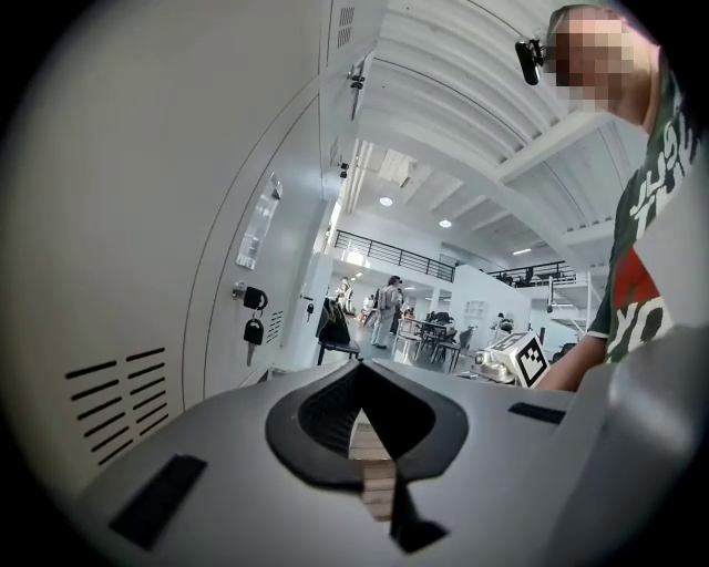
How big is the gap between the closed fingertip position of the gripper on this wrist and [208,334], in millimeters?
137

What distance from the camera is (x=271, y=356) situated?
33.3cm

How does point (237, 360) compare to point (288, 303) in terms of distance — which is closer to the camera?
point (237, 360)

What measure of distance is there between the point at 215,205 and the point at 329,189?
476mm

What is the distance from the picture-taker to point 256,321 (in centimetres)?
15.7

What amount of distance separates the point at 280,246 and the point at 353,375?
8.91 inches

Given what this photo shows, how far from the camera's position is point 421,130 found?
119.4cm

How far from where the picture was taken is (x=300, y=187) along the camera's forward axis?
0.254 m

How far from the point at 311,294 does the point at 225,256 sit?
58.9cm

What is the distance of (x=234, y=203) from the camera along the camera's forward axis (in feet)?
0.371

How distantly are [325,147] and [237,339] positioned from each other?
1.257 feet

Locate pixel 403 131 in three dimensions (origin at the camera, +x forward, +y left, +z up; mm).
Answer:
(1182, -446, 1356)

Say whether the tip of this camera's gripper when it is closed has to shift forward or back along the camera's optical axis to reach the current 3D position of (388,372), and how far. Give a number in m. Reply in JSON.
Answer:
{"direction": "back", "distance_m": 0.022}

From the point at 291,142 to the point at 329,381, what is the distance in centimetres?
24.6

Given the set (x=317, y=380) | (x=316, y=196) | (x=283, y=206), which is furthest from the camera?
(x=316, y=196)

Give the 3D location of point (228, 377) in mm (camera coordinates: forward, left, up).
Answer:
(158, 151, -116)

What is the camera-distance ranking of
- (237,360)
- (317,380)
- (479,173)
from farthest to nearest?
(479,173) > (237,360) > (317,380)

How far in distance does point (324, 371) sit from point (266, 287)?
0.190 meters

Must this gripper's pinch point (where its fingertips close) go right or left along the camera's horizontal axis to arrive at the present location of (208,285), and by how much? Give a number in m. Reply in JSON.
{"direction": "left", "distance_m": 0.124}

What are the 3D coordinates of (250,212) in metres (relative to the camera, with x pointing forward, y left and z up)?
(0.142, 0.101, 0.067)

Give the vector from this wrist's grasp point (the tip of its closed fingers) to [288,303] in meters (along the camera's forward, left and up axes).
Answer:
(0.283, 0.169, -0.003)

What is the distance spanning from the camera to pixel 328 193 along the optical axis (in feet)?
1.625

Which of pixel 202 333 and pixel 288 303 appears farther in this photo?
pixel 288 303

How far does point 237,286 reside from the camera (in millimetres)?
154

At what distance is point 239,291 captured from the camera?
0.158 metres

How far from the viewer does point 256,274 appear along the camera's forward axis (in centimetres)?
19.3

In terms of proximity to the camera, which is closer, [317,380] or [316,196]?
[317,380]
